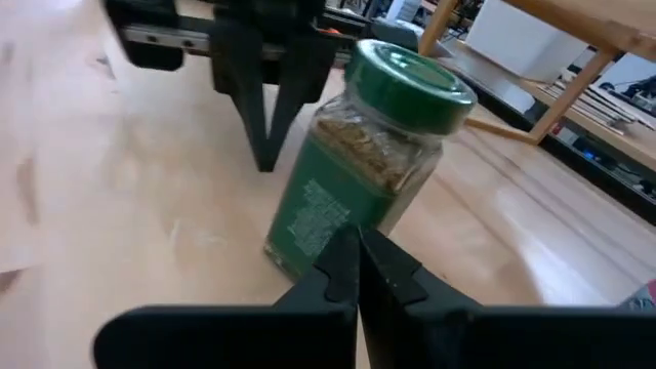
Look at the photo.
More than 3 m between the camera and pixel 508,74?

no

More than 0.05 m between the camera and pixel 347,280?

yes

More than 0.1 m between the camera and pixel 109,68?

yes

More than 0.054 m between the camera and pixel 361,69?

yes

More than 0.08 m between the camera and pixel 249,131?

yes

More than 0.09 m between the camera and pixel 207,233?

yes

